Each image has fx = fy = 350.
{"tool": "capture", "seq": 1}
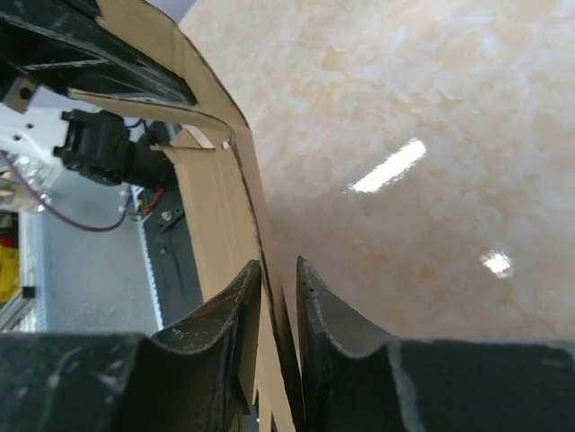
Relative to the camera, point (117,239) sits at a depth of 606 mm.
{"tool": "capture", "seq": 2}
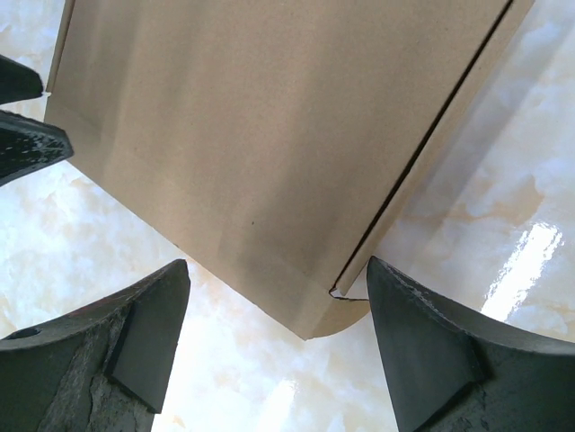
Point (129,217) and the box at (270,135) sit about 134 mm from each other.
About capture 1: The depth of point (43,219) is 822 mm.
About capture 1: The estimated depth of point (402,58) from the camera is 351 mm.
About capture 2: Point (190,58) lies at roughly 157 mm from the camera.
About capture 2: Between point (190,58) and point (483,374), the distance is 158 mm.
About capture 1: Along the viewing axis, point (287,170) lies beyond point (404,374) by 381 mm.
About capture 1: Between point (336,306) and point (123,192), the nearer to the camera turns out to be point (336,306).
